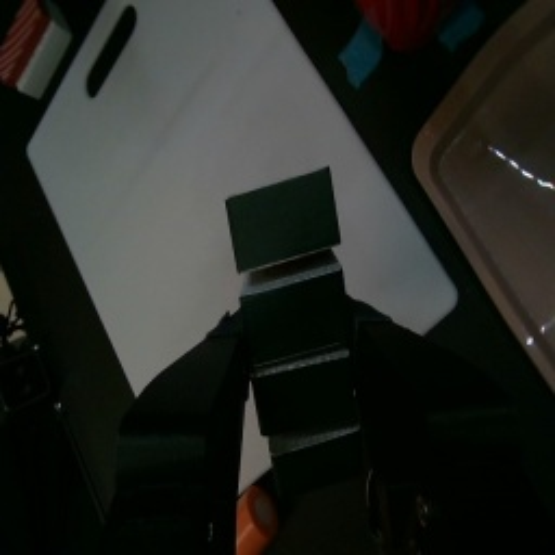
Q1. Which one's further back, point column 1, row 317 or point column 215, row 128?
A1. Point column 1, row 317

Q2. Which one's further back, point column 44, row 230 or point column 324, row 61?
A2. Point column 44, row 230

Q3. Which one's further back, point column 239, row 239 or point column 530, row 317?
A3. Point column 530, row 317

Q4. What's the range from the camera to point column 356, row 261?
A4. 26.0cm

